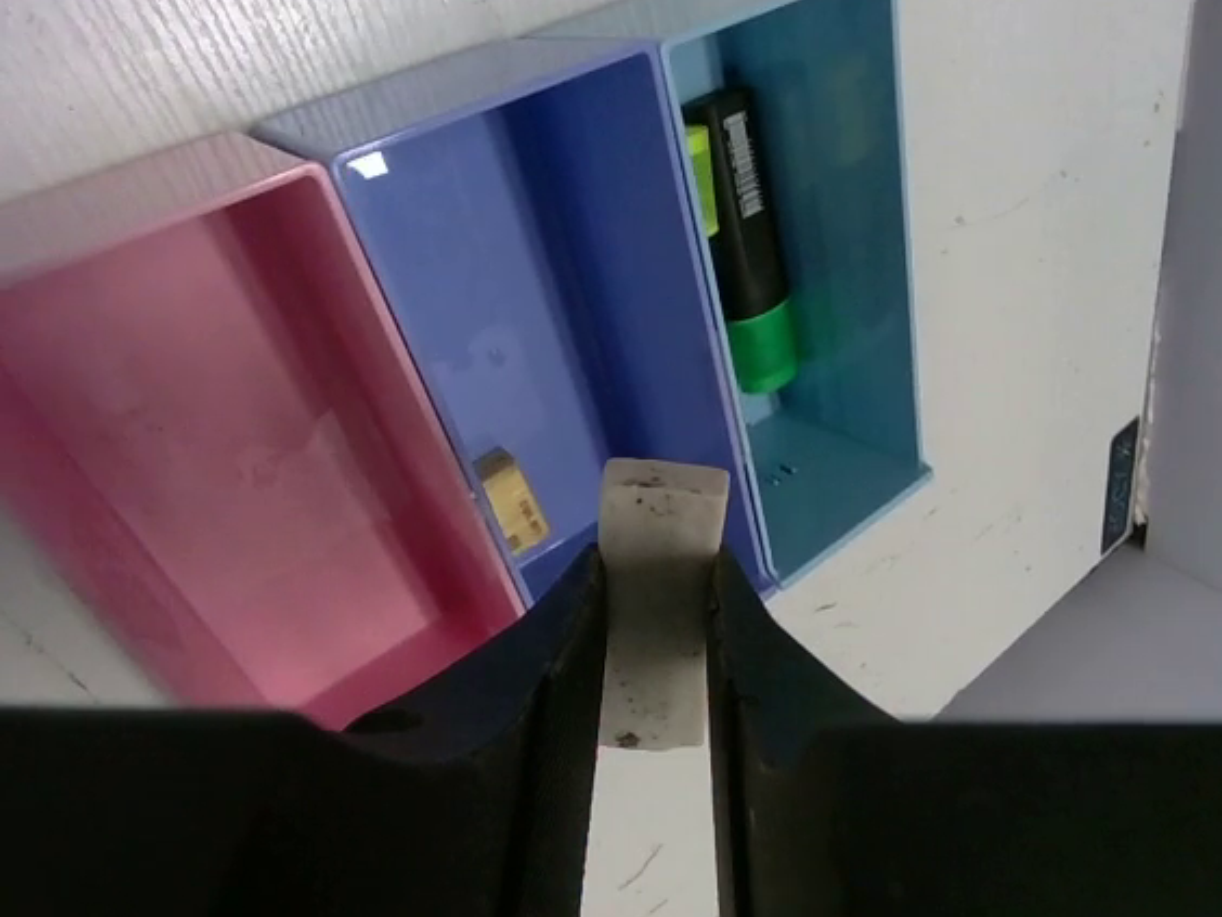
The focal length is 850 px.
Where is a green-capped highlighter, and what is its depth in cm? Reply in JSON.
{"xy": [720, 126], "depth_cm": 26.2}
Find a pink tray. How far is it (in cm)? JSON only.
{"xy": [232, 469], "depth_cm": 22.7}
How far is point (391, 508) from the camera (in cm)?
25.7
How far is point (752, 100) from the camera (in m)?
0.269
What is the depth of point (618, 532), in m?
0.138
